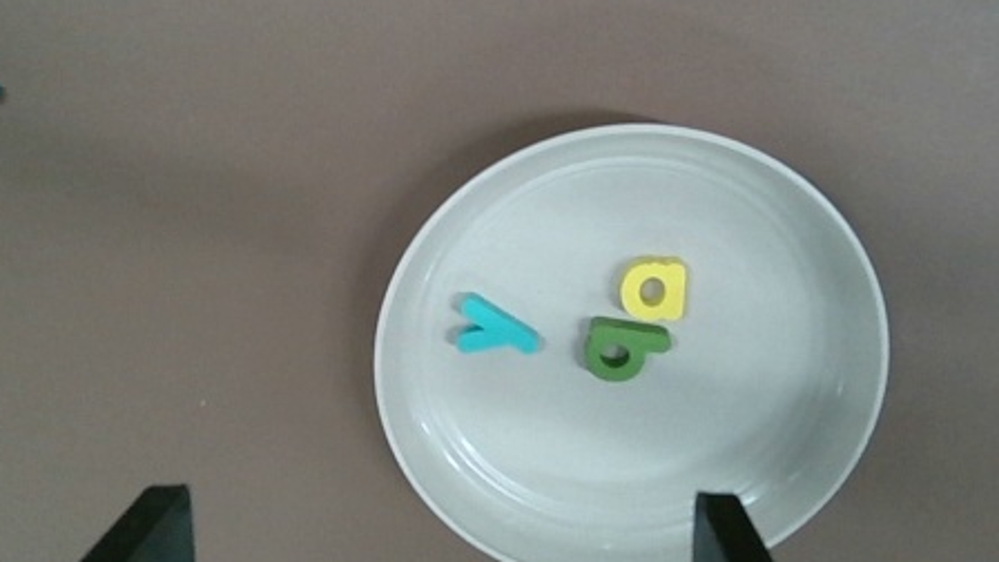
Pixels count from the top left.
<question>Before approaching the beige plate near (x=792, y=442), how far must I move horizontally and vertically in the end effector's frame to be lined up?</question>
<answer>0.131m right; 0.064m down</answer>
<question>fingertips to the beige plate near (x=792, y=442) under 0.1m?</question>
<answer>no</answer>
